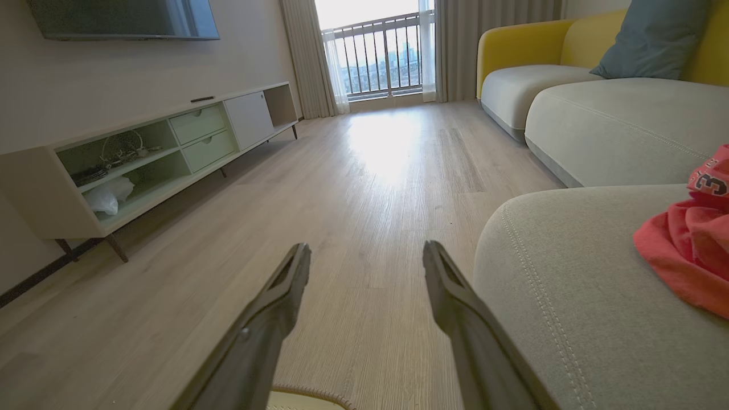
Prompt: Give the depth of point 163,182 relative to the camera.
Response: 141.4 centimetres

Prompt: What's the camera depth reading for point 47,223?
Response: 103.5 centimetres

Prompt: In this picture, how far from the camera is point 128,213?
Response: 113.7 centimetres

Prompt: Is point 416,52 nearer the camera than point 642,155, or is it the reverse?
Response: point 642,155

Prompt: Estimate depth: point 527,42.
Response: 227.0 centimetres

